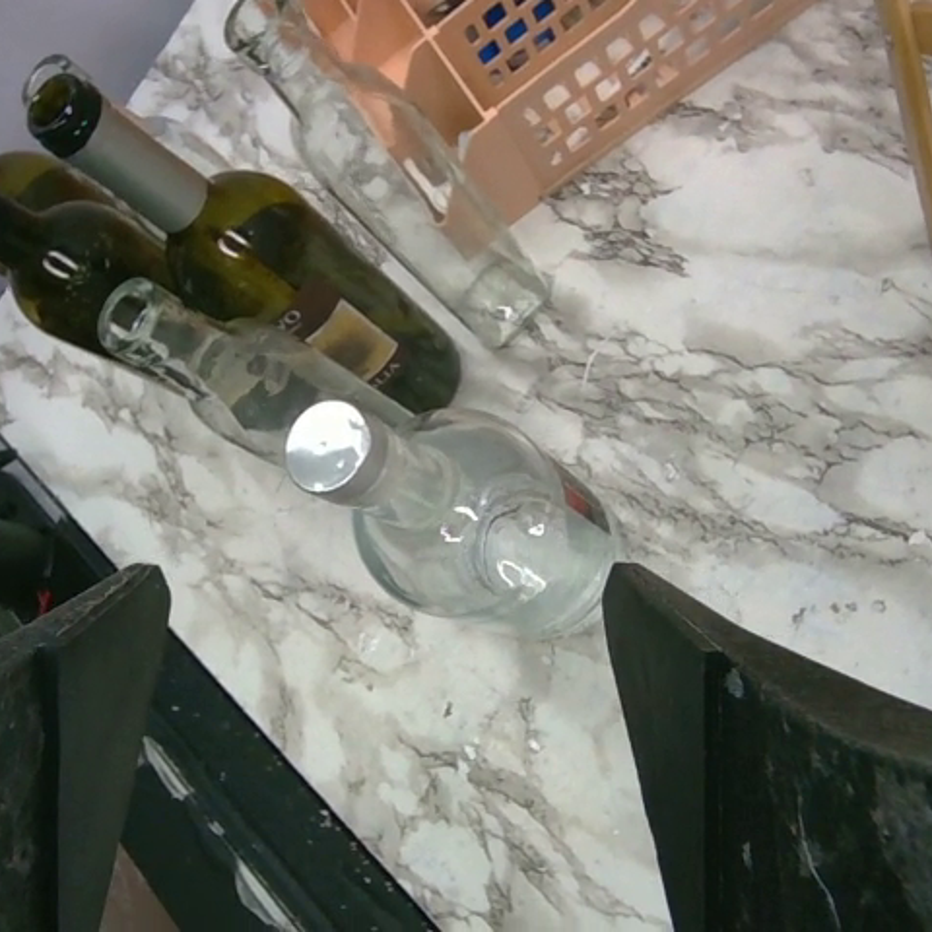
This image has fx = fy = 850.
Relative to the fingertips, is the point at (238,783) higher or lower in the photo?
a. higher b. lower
b.
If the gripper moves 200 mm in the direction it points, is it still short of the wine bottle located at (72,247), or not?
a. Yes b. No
a.
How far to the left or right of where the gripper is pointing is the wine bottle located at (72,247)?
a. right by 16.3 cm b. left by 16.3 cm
b.
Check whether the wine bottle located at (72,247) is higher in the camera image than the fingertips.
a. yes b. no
a.
